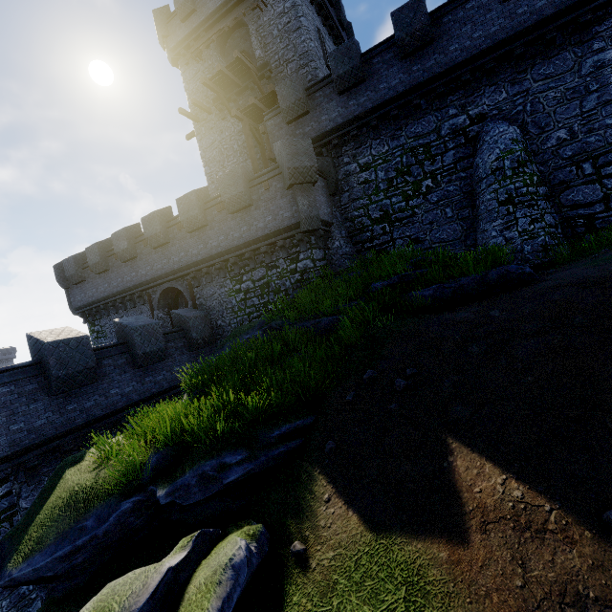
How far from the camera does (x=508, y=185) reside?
11.6m

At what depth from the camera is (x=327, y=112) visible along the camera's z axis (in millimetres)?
15312

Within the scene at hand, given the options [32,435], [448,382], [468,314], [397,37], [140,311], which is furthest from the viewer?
[140,311]

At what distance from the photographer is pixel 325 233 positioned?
15102mm

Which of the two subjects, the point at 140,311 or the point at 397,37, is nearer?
the point at 397,37

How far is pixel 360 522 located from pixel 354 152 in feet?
51.0

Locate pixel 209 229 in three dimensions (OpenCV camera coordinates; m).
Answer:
(-5.03, -4.03, 16.00)

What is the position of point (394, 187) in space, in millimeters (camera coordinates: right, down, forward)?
(4275, -5708, 14789)

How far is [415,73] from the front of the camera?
13383 millimetres

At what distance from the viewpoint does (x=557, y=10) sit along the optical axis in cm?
1108

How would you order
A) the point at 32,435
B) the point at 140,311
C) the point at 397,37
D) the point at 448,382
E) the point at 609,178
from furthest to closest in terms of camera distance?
the point at 140,311 > the point at 397,37 > the point at 609,178 > the point at 32,435 > the point at 448,382

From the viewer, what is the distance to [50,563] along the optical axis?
5.47m

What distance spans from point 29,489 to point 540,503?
13.7 meters

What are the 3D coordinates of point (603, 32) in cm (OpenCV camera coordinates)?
(1072, -986, 1101)

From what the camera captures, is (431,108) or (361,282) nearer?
(361,282)

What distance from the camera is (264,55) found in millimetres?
18969

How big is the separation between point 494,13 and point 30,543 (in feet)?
69.4

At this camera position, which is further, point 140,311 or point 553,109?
point 140,311

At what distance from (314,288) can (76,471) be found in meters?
9.10

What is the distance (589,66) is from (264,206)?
13431mm

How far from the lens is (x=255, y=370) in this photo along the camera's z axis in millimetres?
8031

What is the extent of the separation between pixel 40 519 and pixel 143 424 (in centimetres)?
237

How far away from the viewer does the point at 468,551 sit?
3.80m
